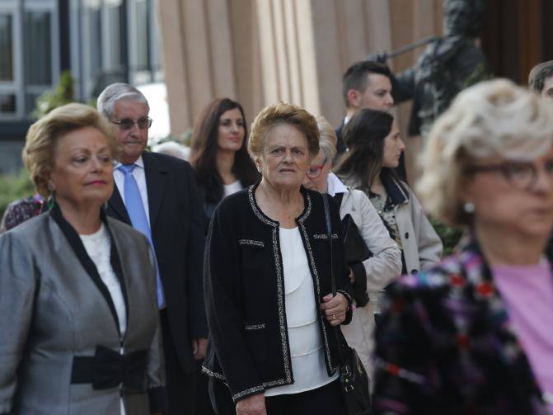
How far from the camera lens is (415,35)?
962 inches

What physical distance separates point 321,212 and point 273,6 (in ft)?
54.4

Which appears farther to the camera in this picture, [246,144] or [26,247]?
[246,144]

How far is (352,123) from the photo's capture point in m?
11.6

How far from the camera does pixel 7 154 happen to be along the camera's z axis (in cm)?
6589

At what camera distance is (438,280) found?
15.9 feet

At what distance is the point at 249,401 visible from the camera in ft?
28.3

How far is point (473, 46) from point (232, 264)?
10907 mm

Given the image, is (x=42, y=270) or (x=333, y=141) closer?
(x=42, y=270)

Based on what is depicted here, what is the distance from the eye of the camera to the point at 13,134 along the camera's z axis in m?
66.3

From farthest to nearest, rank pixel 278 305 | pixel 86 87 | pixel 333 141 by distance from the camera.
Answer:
pixel 86 87 → pixel 333 141 → pixel 278 305

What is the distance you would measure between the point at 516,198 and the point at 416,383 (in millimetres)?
470

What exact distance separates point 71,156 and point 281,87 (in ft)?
58.3

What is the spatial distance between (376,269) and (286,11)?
14641 millimetres

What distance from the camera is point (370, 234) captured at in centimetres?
1041

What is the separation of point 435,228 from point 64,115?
917 cm

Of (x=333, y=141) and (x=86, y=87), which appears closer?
(x=333, y=141)

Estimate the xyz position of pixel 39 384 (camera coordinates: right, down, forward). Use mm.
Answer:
(-786, 588, 7167)

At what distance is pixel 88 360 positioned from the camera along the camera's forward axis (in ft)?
23.6

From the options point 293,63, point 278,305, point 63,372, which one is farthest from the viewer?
point 293,63

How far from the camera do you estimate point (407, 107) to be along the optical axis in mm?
24821

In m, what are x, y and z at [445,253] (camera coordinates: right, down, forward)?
(1.28, 0.35, 16.35)

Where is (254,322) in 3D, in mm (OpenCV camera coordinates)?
(-91, 466, 8784)
